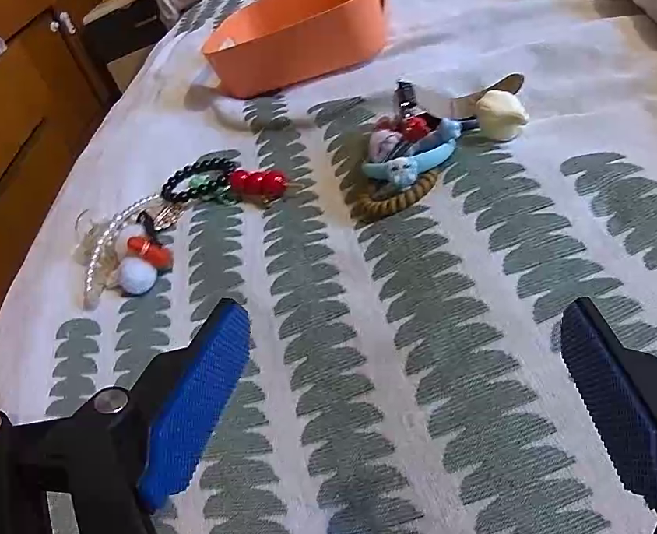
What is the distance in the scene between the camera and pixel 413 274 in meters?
0.254

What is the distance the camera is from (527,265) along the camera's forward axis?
0.225 metres

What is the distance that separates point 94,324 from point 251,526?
198mm

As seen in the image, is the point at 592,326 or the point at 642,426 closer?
the point at 642,426

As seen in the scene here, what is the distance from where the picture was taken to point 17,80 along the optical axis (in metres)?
0.975

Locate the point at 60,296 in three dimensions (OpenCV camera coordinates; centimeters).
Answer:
(-22.6, 3.4, 36.2)

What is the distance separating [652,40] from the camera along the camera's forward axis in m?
0.313

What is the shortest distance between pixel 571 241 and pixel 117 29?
1645 millimetres

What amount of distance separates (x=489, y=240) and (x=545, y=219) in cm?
3.3

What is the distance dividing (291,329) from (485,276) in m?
0.111

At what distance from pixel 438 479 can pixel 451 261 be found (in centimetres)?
11.2

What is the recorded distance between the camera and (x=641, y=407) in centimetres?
7.0

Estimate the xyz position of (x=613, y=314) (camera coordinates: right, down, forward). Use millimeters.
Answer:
(127, 26, 191)

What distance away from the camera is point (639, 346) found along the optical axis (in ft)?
0.583

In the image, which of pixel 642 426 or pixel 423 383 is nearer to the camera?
pixel 642 426

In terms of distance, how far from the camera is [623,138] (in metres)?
0.261

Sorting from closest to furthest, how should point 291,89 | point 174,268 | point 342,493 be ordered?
point 342,493 → point 174,268 → point 291,89

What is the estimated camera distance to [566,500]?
159 mm

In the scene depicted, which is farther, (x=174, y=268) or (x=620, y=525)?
(x=174, y=268)

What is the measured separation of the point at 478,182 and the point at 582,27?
0.229 metres

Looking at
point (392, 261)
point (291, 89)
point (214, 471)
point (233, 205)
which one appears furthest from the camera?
point (291, 89)

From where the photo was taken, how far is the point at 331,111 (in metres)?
0.382

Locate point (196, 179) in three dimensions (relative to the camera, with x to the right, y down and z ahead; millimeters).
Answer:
(-117, -73, 409)
